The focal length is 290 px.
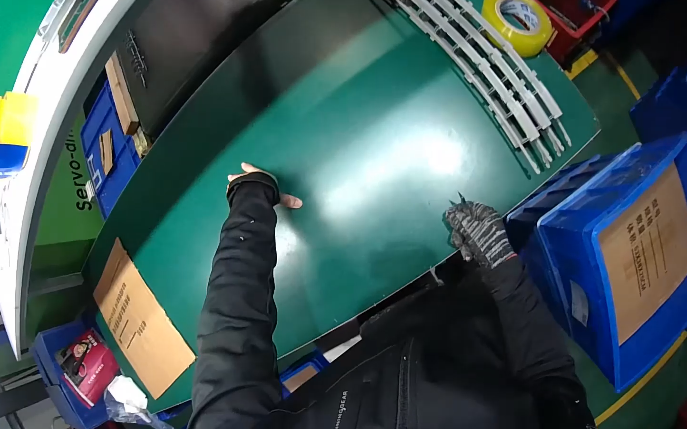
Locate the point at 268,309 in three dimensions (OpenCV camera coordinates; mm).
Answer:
(-91, 117, 338)

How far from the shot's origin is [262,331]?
0.991 feet

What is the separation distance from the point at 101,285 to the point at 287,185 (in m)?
0.742

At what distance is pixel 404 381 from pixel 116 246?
0.831m

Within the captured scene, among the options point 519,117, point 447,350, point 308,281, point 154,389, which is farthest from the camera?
point 154,389

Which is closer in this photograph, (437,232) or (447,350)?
(447,350)

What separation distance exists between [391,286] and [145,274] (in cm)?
61.4

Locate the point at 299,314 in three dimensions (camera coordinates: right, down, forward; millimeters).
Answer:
(-81, 189, 521)

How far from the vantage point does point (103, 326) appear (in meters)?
0.729

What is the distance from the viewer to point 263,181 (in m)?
0.409

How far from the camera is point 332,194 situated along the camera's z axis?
0.508 meters

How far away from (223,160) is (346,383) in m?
0.475

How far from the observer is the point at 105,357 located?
2.230 ft

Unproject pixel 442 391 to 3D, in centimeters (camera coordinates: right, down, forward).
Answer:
(8.6, 14.3, 19.9)

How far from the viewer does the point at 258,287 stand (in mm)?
330

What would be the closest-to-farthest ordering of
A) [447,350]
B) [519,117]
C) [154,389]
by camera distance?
[447,350], [519,117], [154,389]

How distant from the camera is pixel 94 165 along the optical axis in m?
0.796

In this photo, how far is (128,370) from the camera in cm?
67.9

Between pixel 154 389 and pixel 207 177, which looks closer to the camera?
pixel 207 177

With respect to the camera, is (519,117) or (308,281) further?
(308,281)

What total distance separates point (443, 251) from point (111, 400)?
1.419 meters

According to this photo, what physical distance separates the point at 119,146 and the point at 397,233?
910 millimetres

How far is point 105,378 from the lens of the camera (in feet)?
2.147
